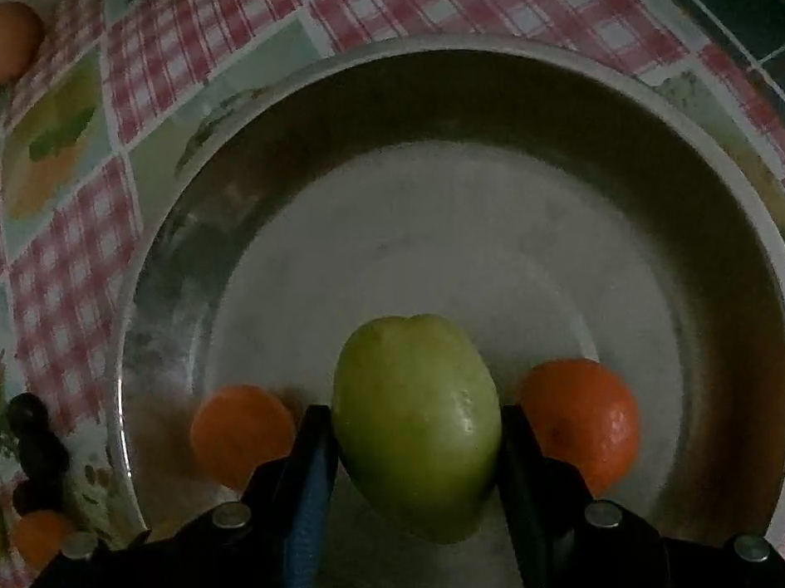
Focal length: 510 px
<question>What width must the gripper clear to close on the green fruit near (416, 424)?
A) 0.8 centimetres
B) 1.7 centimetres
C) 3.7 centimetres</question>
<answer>C)</answer>
